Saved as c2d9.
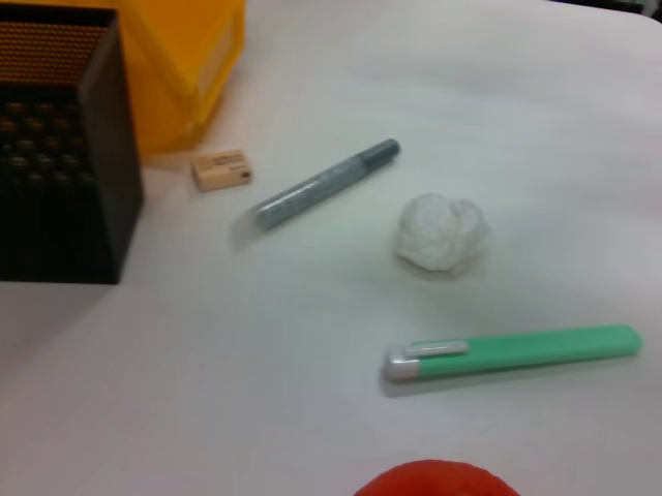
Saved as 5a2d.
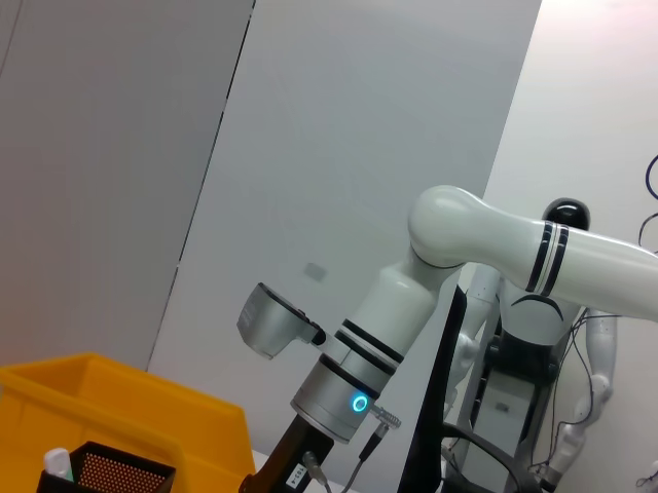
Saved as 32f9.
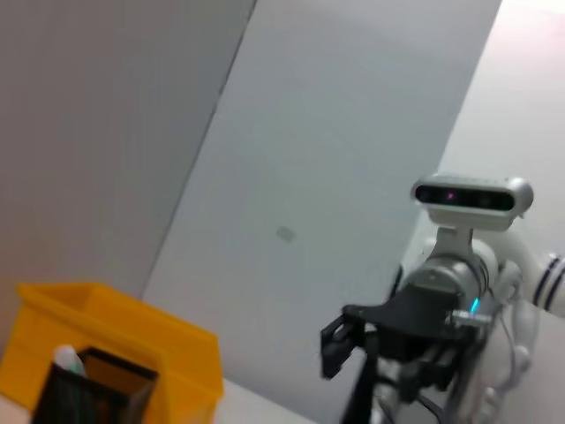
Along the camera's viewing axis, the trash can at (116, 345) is 0.53 m out.
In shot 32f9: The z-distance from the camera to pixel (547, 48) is 2.42 m.
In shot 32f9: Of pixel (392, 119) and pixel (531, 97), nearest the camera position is pixel (392, 119).
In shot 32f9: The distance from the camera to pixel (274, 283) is 0.91 m.
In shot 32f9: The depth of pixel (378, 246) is 0.88 m.
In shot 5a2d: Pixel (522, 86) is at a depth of 2.45 m.
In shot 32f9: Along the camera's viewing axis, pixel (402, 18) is 0.90 m out.
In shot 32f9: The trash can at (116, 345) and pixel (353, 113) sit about 0.56 m from each other.
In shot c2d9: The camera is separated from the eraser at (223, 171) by 0.37 m.
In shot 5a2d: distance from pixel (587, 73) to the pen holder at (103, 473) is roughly 2.41 m
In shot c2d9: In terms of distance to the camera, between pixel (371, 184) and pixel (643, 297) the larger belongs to pixel (371, 184).
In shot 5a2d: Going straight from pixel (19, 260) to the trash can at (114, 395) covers 0.17 m.
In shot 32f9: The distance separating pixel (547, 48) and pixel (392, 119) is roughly 1.92 m.
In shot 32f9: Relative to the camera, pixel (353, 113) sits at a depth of 0.91 m.
